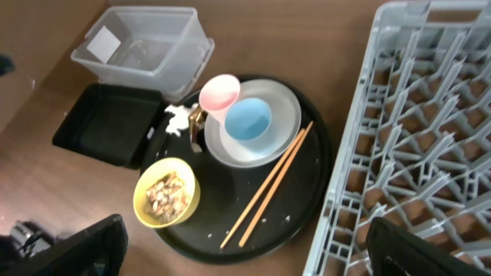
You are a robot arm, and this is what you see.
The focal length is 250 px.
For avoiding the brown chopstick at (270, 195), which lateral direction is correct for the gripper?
left
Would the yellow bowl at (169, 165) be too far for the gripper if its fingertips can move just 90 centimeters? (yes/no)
No
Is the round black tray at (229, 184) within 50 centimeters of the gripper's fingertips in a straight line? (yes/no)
Yes
